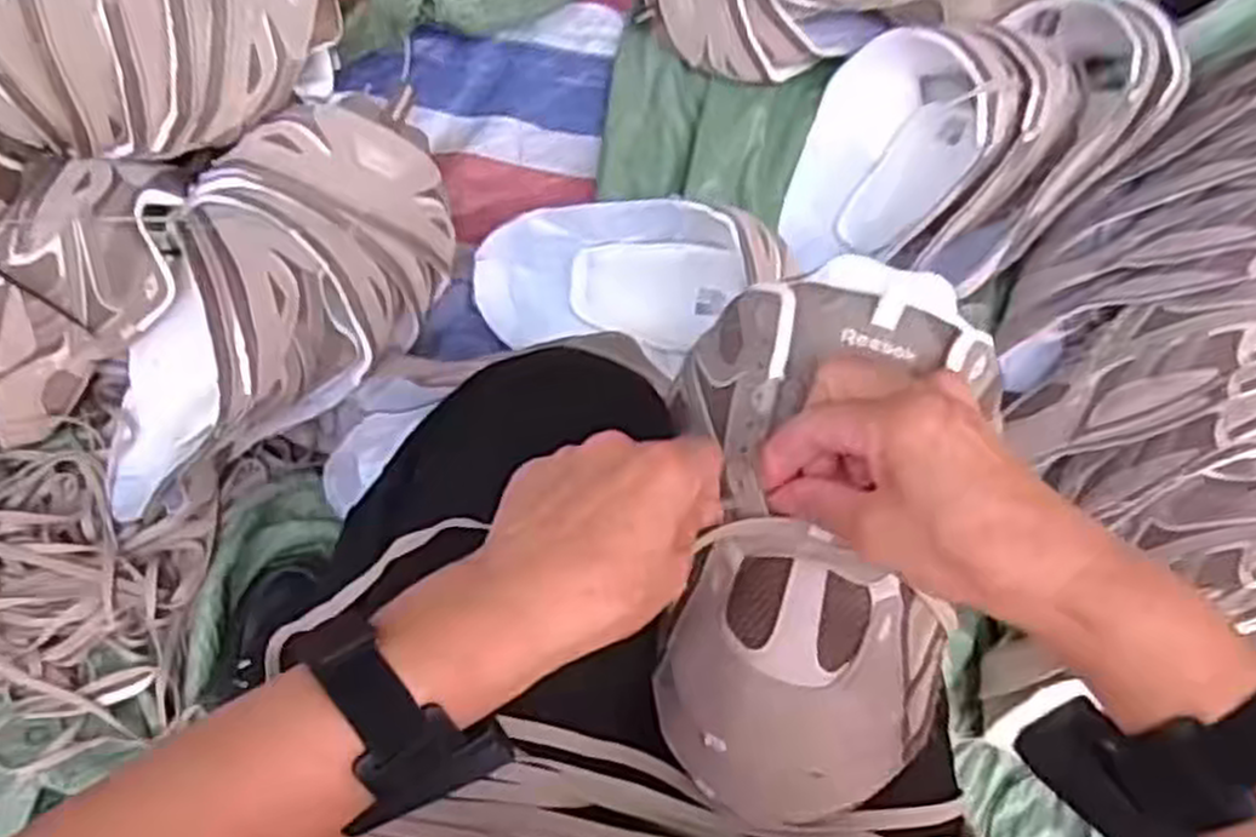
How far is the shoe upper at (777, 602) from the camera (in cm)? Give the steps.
Opposite edges: (859, 258), (759, 825)
Real size ~ 25.6 cm
Apparent size = sqrt((859 - 759)**2 + (825 - 258)**2) = 576 px
Focal length ~ 970 px
Distance = focal length * real size / apparent size = 970 * 25.6 / 576 = 43.1 cm
